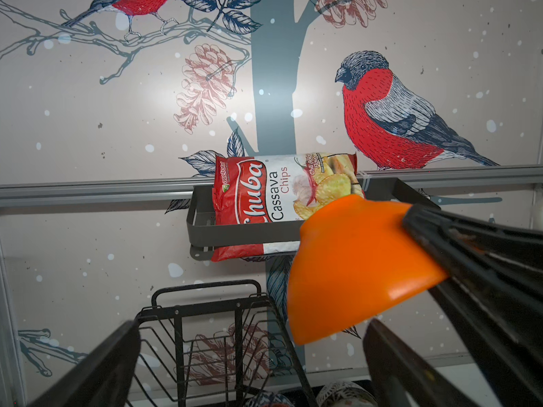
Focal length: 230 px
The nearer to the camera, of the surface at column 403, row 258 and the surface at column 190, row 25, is the surface at column 403, row 258.
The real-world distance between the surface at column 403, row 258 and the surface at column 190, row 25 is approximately 52.8 centimeters.
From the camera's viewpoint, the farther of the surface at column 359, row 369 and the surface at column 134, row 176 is the surface at column 359, row 369.
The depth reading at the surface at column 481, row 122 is 56.1 centimeters.
